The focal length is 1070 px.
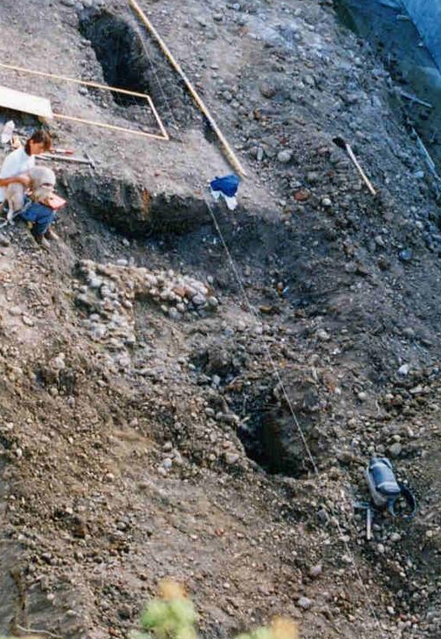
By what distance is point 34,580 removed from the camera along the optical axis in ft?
21.1

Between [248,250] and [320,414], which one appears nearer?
[320,414]

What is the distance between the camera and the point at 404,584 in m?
7.82

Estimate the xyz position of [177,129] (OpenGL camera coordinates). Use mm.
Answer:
(-441, 1924, -11069)

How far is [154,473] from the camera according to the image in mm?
7639

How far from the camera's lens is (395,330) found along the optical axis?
9.85m

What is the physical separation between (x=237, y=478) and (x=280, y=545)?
0.64 metres

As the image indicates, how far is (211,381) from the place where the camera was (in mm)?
8721

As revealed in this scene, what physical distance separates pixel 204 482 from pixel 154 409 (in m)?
0.69

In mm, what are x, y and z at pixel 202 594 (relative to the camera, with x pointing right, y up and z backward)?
(-116, -1771, -6802)

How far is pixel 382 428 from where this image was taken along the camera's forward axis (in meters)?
8.87

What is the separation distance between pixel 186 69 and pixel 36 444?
590 cm

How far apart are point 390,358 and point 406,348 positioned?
0.26 m

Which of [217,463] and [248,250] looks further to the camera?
[248,250]

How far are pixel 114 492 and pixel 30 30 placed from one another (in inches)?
232

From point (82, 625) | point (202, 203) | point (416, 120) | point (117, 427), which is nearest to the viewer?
point (82, 625)

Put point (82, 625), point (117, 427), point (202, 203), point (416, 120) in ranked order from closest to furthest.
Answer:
1. point (82, 625)
2. point (117, 427)
3. point (202, 203)
4. point (416, 120)

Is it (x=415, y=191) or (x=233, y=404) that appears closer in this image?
(x=233, y=404)

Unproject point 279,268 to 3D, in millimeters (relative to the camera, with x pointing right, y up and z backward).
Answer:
(552, 479, -10294)

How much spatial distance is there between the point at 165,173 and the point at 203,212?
1.74ft

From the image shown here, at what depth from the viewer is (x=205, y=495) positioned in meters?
7.68

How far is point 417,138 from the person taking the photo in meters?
13.5

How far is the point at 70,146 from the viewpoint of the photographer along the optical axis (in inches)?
391
